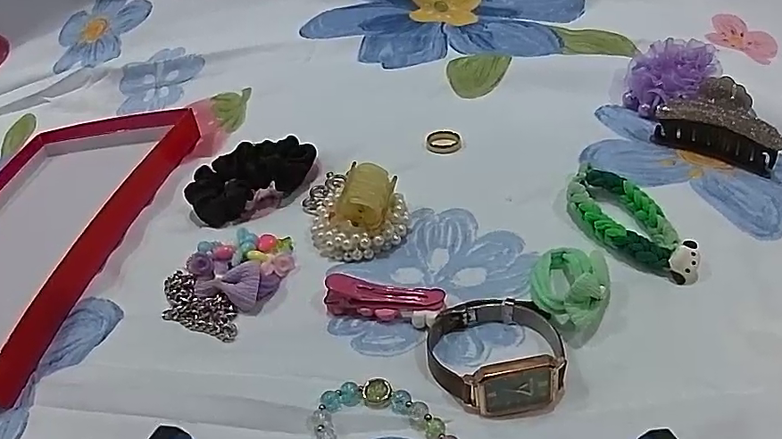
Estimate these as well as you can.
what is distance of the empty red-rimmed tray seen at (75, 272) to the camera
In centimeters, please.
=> Looks like 30.3 cm.
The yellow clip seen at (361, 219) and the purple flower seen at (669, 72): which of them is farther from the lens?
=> The purple flower is farther.
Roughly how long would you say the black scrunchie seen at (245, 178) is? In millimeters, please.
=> Looks like 89 mm.
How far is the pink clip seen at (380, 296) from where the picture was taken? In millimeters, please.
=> The camera is 264 mm from the pink clip seen at (380, 296).
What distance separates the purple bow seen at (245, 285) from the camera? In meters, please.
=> Depth: 0.275 m.
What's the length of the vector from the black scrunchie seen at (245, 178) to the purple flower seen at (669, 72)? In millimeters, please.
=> approx 312 mm
